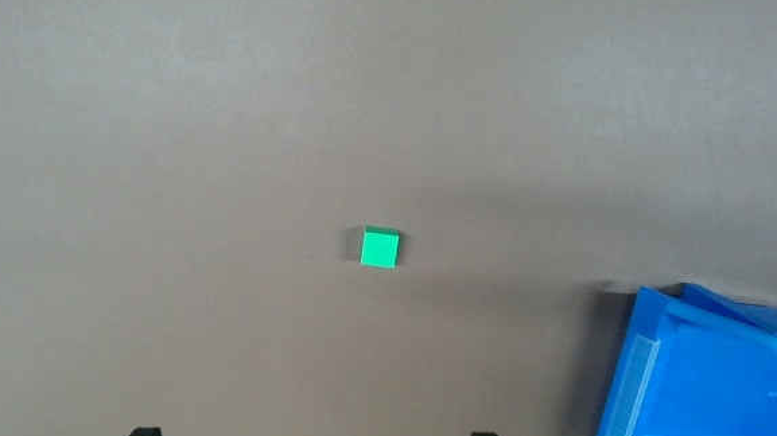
Q1. If I'm looking through this camera, how far away is the small bright green cube, in inches? Roughly is fine.
A1. The distance between the lens and the small bright green cube is 21 inches.

